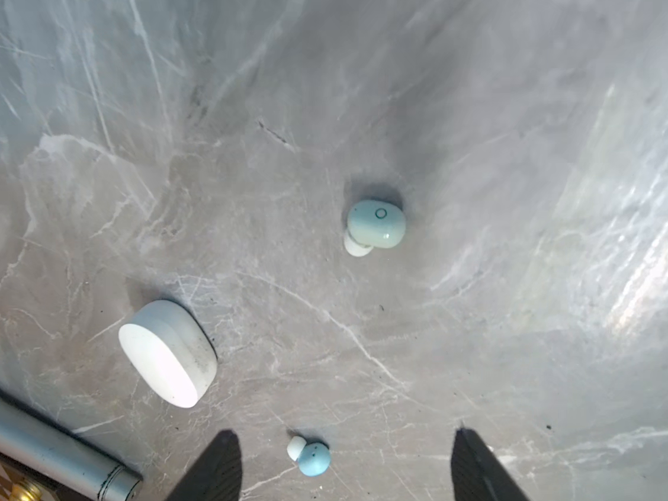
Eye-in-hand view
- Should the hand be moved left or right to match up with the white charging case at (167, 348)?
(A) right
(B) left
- B
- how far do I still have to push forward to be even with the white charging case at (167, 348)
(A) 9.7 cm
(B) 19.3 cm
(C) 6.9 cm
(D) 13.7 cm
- A
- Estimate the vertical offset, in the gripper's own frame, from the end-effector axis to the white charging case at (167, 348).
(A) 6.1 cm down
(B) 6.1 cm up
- A
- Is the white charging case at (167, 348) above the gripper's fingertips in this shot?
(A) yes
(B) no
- A
